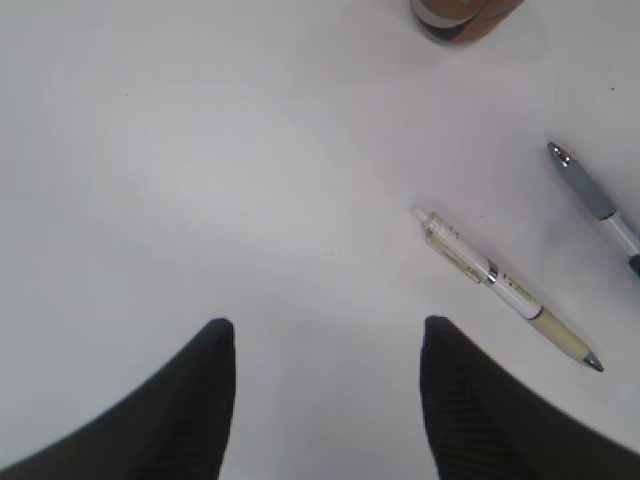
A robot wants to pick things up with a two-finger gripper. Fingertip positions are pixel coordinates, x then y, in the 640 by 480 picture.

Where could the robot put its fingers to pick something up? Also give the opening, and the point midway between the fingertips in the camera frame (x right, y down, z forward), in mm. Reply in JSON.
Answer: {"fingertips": [[495, 318], [530, 271]], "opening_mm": 35, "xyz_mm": [113, 42, 291]}

